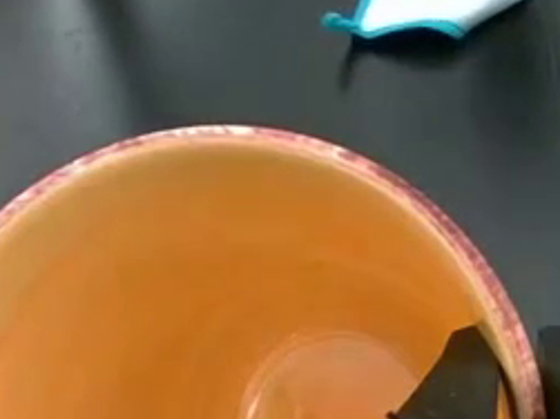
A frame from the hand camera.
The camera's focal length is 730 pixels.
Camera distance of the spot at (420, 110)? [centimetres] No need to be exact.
32 cm
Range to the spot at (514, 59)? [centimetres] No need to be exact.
34 cm
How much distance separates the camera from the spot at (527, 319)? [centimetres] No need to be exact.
24 cm
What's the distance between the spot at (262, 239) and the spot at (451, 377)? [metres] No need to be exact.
0.05 m
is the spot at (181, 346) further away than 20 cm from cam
no
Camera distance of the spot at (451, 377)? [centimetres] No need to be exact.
8 cm
